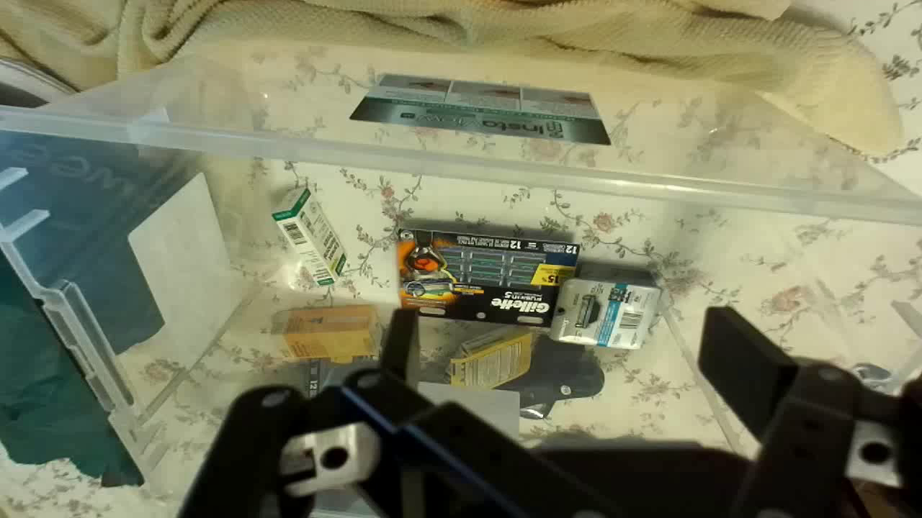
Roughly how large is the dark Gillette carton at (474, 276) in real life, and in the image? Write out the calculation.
Actual span ~ 18.1 cm
Endpoints: (399, 270), (559, 284)
Apparent span = sqrt((559 - 399)**2 + (284 - 270)**2) = 161 px
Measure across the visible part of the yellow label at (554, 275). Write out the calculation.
Actual span ~ 4.0 cm
Endpoints: (535, 273), (570, 277)
Apparent span = sqrt((570 - 535)**2 + (277 - 273)**2) = 35 px
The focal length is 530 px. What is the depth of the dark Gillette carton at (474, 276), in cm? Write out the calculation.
Distance from the camera = focal length * actual span / apparent span = 530 * 18.1 / 161 = 59.6 cm
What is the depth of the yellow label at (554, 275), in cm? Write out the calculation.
Distance from the camera = focal length * actual span / apparent span = 530 * 4.0 / 35 = 60.6 cm
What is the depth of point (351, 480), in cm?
11.5
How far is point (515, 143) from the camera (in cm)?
28.6
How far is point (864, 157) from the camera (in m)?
0.495
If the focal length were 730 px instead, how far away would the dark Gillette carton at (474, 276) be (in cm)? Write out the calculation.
Distance from the camera = focal length * actual span / apparent span = 730 * 18.1 / 161 = 82.1 cm
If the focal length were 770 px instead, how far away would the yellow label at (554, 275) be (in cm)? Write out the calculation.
Distance from the camera = focal length * actual span / apparent span = 770 * 4.0 / 35 = 88.0 cm
